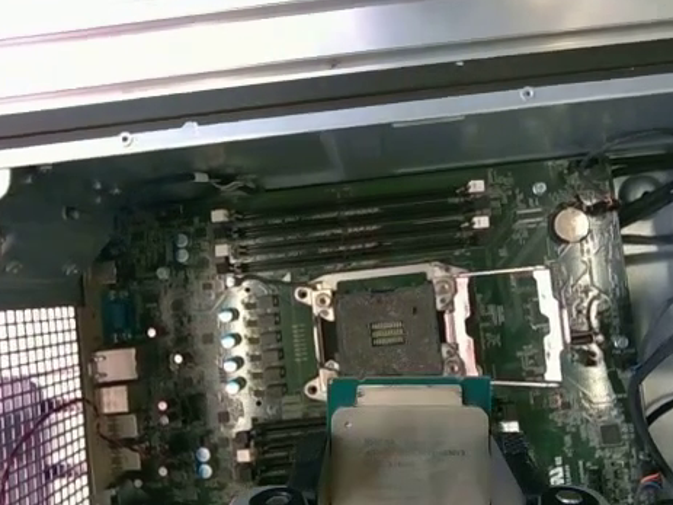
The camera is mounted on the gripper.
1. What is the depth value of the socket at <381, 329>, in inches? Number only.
13.2
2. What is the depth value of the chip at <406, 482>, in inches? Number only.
6.2
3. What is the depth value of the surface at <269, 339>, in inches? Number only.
13.2
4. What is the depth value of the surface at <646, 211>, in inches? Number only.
13.2
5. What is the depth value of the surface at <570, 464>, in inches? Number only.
12.8
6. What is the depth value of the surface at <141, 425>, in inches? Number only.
13.2
